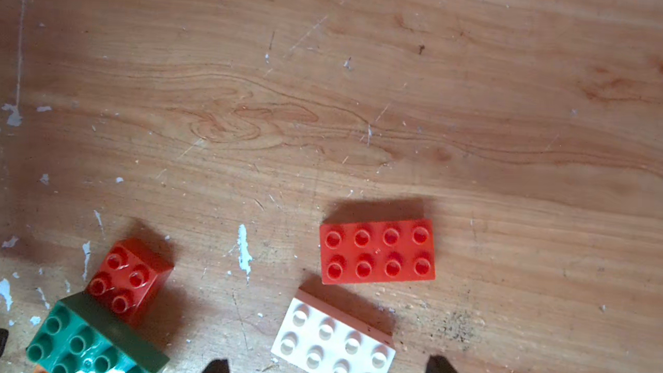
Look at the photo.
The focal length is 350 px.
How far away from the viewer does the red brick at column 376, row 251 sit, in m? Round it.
0.20 m
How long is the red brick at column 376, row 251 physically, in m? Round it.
0.06 m
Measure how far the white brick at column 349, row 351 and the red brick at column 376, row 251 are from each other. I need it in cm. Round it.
5 cm
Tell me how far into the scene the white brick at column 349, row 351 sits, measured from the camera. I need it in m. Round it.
0.19 m
